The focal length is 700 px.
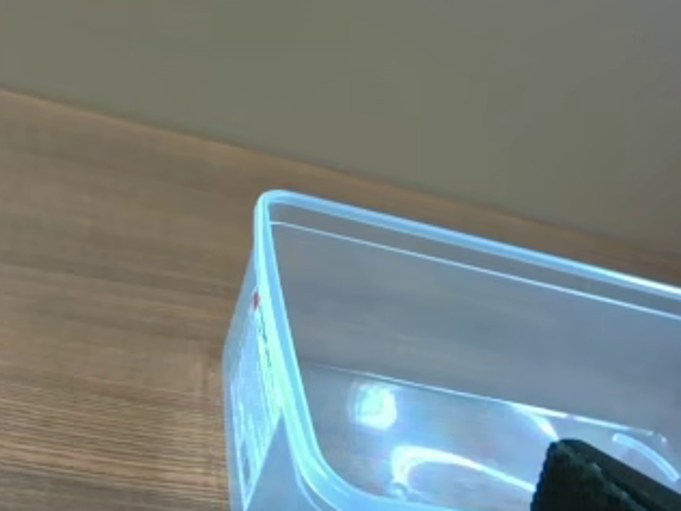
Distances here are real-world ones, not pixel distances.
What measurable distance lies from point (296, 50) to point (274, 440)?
425mm

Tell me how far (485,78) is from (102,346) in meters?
0.430

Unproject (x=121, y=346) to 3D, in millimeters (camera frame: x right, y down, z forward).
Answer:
(-114, 47, 353)

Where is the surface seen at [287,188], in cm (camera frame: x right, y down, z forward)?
(-4.6, -5.6, 58.7)

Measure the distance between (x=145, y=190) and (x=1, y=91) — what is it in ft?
0.565

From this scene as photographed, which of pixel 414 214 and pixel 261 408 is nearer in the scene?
pixel 261 408

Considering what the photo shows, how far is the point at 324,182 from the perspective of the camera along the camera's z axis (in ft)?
2.042

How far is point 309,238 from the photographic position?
34.9 cm

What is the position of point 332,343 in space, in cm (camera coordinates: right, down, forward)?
(-0.6, 4.8, 38.7)

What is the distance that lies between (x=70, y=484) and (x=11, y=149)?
0.941 ft

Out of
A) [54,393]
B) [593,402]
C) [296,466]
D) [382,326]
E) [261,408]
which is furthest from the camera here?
[593,402]

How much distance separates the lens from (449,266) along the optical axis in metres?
0.376

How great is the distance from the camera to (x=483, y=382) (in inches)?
16.65

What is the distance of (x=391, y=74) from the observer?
61.7 cm

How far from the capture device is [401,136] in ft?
2.145

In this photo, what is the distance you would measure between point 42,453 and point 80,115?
35.5 cm

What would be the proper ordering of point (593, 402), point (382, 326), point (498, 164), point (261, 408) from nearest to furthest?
point (261, 408)
point (382, 326)
point (593, 402)
point (498, 164)

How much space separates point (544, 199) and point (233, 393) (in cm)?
48.0

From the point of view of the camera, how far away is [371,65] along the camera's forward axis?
608 millimetres

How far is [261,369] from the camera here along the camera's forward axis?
10.34 inches

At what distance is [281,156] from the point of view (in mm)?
638

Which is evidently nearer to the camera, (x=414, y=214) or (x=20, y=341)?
(x=20, y=341)

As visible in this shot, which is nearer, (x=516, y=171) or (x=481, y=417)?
(x=481, y=417)
